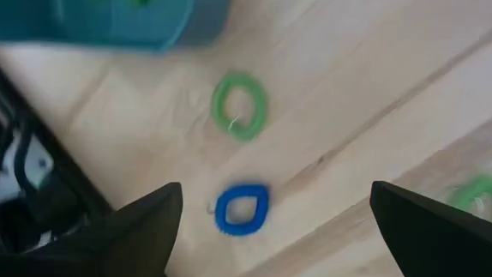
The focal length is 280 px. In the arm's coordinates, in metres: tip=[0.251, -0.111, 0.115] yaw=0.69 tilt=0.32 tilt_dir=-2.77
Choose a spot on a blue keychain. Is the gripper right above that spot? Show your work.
Blue keychain: pixel (242, 210)
Spot straight below the gripper: (307, 128)
Gap right in the image ~ -0.059 m
Gap up in the image ~ -0.085 m
Image right, in the arm's axes = (cos(yaw), sin(yaw)) = (cos(0.69), sin(0.69)) = (0.771, 0.637)
Image up, in the arm's axes = (-sin(yaw), cos(yaw)) = (-0.637, 0.771)
Move = gap right * image right + gap up * image up = -0.059 * (0.771, 0.637) + (-0.085) * (-0.637, 0.771) = (0.009, -0.103) m
Target = tip + move = (0.251, -0.111) + (0.009, -0.103) = (0.260, -0.214) m
Distance to move = sqrt(0.009**2 + (-0.103)**2) = 0.103 m
Lined up (within 0.02 m)? 0.103 >= 0.02, so no
